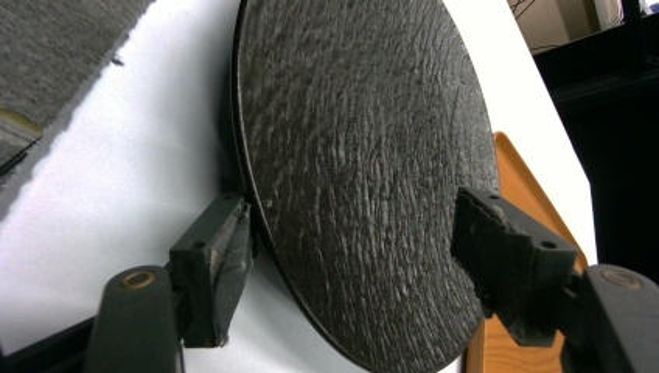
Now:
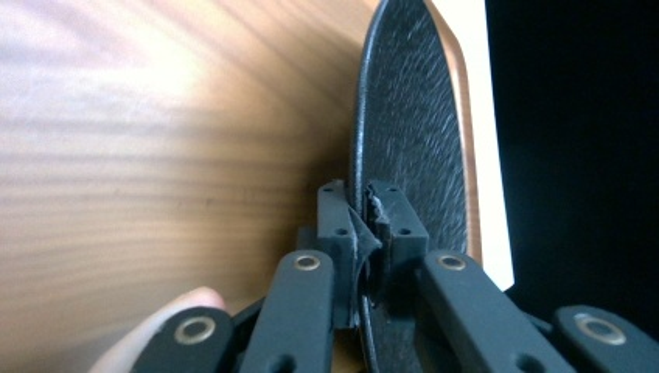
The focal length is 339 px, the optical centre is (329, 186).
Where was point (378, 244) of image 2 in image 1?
on the gripper
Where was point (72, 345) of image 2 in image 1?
out of view
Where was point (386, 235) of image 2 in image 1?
on the gripper
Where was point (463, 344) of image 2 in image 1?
on the gripper
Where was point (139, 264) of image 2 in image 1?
out of view
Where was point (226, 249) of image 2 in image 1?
out of view
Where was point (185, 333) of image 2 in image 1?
on the gripper
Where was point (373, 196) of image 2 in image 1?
on the gripper
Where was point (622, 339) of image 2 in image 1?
on the gripper
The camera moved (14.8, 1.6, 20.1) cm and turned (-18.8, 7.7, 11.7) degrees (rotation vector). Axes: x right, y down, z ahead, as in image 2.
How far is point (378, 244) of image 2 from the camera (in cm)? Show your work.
In image 1: it moves with the camera, so can't triangulate
Depth: about 8.3 cm
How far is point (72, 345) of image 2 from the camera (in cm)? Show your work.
In image 1: out of view, so can't triangulate
Depth: about 7.5 cm
